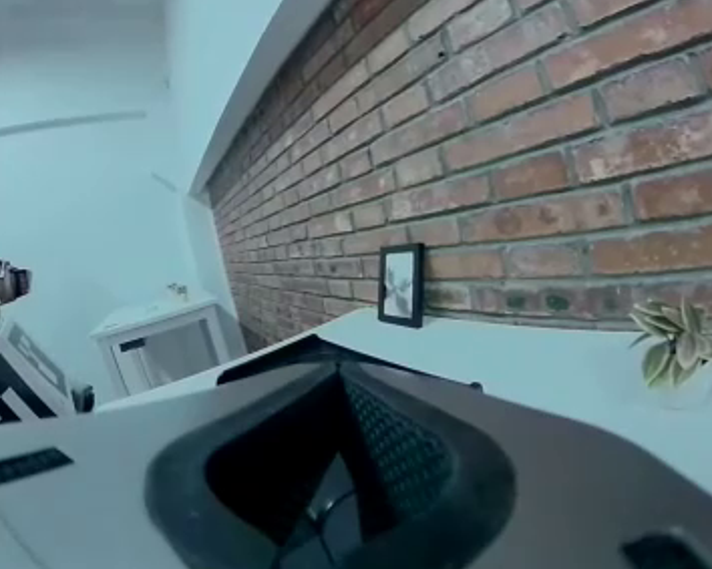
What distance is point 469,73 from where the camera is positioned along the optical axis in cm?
35.8

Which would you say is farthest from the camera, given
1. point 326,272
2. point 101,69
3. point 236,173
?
point 101,69

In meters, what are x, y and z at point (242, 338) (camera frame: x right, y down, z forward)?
(-0.813, 0.410, 2.148)

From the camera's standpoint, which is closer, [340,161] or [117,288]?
[340,161]

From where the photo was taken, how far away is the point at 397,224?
58.5 cm

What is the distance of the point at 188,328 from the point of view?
199.1cm

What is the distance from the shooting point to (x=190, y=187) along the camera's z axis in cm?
170.7

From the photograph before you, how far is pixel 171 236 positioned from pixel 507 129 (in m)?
2.208

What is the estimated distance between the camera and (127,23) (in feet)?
4.904

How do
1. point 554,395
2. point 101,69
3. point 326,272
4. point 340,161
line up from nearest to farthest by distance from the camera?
point 554,395
point 340,161
point 326,272
point 101,69

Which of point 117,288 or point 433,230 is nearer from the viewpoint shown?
point 433,230

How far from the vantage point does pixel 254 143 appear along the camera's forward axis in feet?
3.433

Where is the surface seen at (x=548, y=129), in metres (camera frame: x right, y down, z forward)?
(0.246, -0.184, 0.313)

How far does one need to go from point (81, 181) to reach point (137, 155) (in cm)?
44.3

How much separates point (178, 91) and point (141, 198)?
2.604ft

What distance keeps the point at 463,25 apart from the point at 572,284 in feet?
1.310

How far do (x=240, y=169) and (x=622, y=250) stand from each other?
4.486ft

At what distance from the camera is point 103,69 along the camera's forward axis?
4.874 ft

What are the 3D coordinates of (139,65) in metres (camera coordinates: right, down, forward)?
(-1.699, -1.616, 1.634)

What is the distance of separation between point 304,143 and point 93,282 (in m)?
1.909

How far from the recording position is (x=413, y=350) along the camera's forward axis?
479 mm

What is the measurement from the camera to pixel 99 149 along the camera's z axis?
1.595 metres
